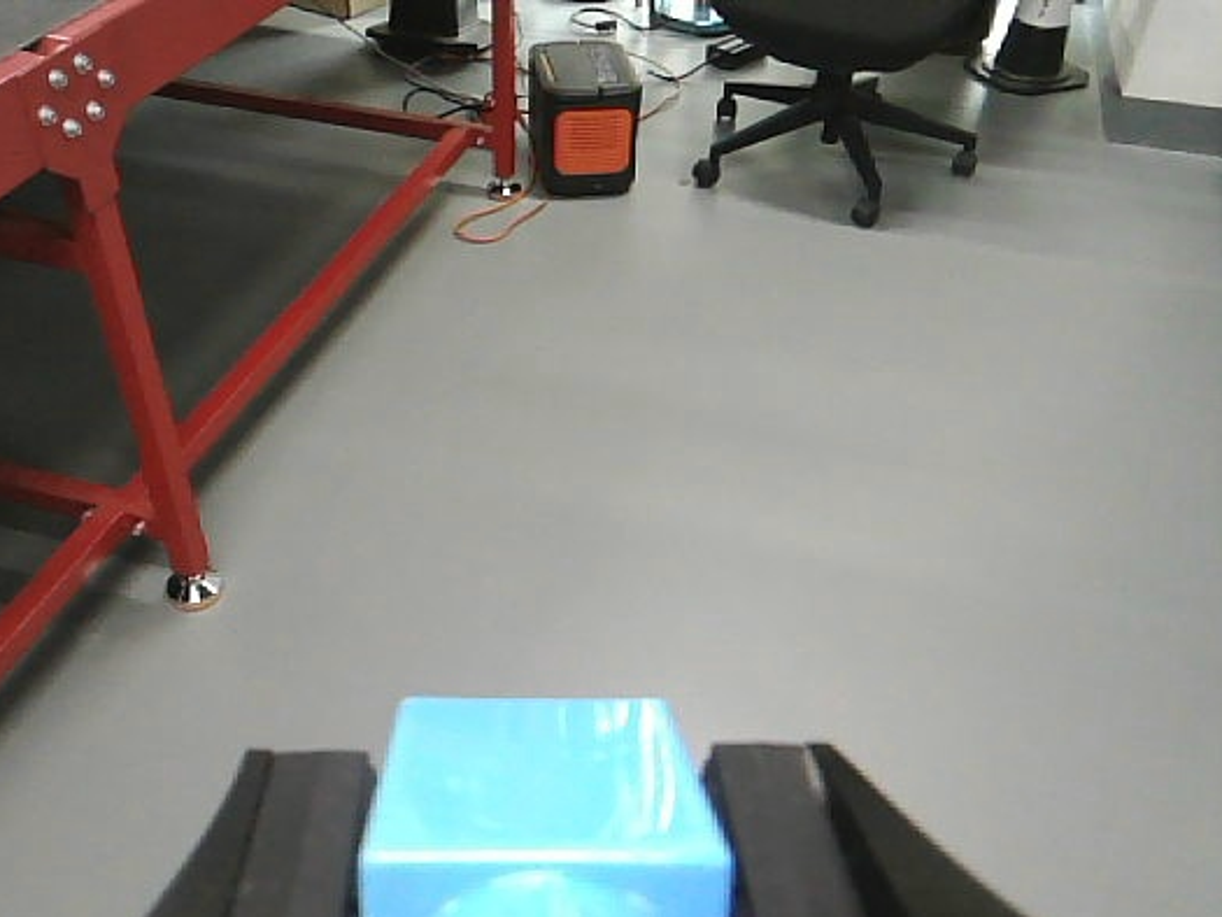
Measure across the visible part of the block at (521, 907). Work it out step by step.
True span ~ 3.1 cm
Endpoints: (359, 907), (732, 907)
Span in pixels = 732 - 359 = 373 px
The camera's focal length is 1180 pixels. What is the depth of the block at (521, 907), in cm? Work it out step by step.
Distance = focal length * true span / span in pixels = 1180 * 3.1 / 373 = 9.8 cm
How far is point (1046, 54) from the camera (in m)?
3.119
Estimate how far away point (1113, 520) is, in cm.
185.6
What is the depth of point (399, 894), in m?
0.095
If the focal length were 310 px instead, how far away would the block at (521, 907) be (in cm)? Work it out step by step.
Distance = focal length * true span / span in pixels = 310 * 3.1 / 373 = 2.6 cm
